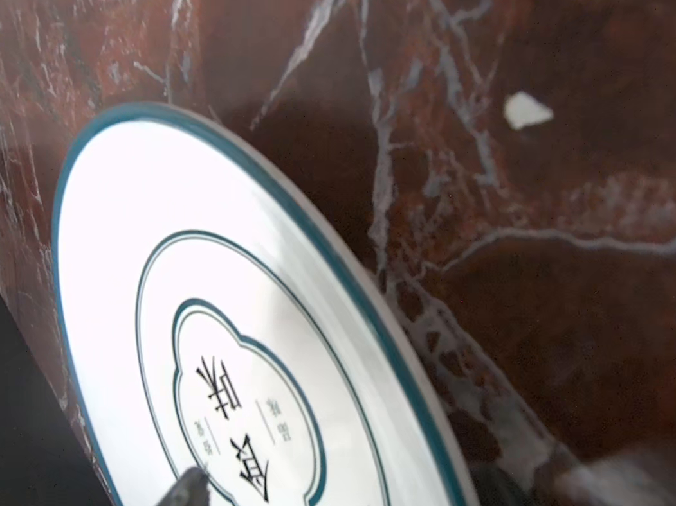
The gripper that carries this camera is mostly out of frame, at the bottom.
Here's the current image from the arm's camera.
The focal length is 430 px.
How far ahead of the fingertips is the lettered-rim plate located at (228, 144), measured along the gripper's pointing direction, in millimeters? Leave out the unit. 26
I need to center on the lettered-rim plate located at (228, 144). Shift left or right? left
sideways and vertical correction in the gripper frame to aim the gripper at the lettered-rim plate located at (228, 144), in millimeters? 24 to the left; 64 up
